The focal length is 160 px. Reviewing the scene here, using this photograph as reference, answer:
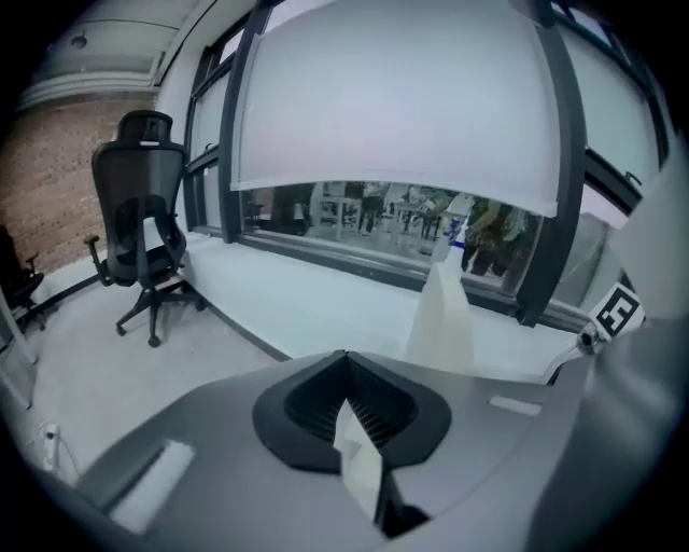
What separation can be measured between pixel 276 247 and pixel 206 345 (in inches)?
25.97

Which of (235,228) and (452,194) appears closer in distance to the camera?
(452,194)

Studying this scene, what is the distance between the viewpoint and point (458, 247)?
44.1 centimetres

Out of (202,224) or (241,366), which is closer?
(241,366)

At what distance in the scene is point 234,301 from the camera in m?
0.671

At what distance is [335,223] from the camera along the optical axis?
0.799m

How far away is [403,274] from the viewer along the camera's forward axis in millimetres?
606

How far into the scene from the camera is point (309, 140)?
627mm

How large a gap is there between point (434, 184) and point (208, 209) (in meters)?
1.858

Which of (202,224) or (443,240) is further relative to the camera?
(202,224)

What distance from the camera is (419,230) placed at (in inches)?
25.57

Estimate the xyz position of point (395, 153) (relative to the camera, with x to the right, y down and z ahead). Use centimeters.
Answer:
(19.7, -44.9, 51.4)

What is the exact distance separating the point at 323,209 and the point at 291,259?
0.303 m

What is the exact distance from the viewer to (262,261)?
0.752m

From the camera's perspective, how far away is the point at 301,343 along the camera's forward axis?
533 millimetres

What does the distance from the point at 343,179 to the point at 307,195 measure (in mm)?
259

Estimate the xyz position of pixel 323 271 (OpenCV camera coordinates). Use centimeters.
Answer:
(-8.6, -0.8, 70.2)

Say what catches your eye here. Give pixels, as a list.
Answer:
- office chair [145, 215]
